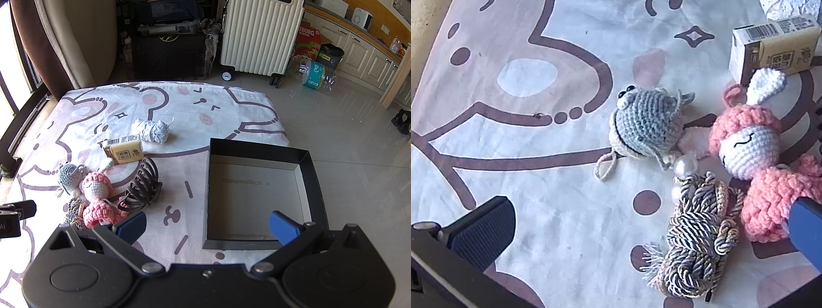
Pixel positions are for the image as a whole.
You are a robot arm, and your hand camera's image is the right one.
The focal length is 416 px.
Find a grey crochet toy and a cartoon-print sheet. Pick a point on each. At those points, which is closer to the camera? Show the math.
Grey crochet toy: pixel (648, 123), depth ≈ 29.7 cm
Cartoon-print sheet: pixel (552, 8), depth ≈ 44.2 cm
Depths: 29.7 < 44.2
Closer: grey crochet toy
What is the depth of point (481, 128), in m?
0.368
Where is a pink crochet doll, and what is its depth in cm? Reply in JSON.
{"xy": [759, 149], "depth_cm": 28.1}
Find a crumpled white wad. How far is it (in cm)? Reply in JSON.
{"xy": [803, 1], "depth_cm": 36.4}
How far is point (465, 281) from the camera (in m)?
0.069
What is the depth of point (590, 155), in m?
0.341
